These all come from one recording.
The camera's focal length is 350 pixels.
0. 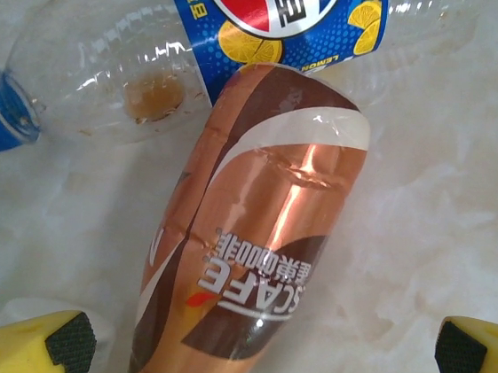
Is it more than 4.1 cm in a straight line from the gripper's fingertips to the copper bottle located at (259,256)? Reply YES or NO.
NO
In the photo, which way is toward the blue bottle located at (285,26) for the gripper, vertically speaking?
up
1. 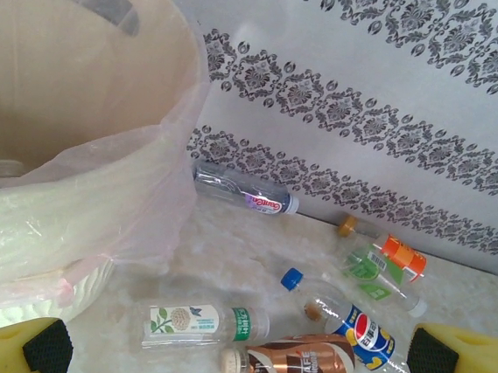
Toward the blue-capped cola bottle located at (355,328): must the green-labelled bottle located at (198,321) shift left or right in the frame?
right
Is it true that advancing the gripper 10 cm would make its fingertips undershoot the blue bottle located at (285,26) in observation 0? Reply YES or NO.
NO
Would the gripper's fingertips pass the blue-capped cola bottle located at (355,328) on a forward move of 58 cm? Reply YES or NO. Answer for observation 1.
YES
